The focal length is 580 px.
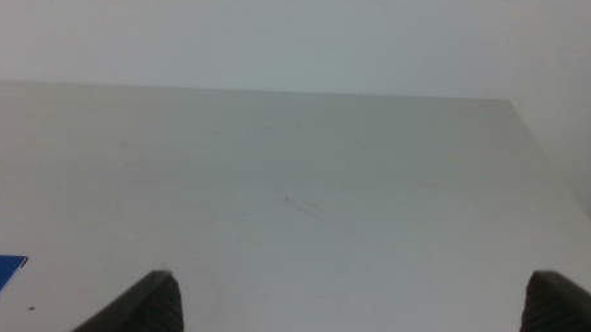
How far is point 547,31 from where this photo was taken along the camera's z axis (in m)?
0.608

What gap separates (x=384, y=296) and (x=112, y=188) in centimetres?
23.1

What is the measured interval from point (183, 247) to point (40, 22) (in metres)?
0.359

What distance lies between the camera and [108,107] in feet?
1.972

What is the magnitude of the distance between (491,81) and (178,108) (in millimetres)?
340

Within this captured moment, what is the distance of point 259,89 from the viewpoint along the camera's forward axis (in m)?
0.646

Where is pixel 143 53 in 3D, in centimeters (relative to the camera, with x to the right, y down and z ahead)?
(-16.3, -12.1, 63.0)

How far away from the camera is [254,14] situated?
23.86 inches

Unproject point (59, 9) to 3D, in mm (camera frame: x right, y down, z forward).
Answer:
(-243, -161, 609)

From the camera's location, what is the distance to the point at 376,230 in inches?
16.20

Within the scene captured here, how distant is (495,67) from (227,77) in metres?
0.293

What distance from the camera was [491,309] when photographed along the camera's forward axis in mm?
342

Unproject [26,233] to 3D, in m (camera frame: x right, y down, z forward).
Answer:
(-0.182, 0.046, 0.403)

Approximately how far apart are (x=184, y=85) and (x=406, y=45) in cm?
24.6

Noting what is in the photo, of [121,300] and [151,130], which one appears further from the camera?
[151,130]

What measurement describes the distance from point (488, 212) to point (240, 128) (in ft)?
0.809

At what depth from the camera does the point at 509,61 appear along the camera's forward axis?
2.047 ft

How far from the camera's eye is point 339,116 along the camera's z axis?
594mm

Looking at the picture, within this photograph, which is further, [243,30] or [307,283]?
[243,30]

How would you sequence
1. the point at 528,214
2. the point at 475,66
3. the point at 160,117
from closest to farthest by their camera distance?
the point at 528,214 < the point at 160,117 < the point at 475,66

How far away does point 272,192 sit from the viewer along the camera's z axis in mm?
456

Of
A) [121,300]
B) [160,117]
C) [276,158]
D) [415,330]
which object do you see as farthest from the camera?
[160,117]

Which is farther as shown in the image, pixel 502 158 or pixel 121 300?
pixel 502 158
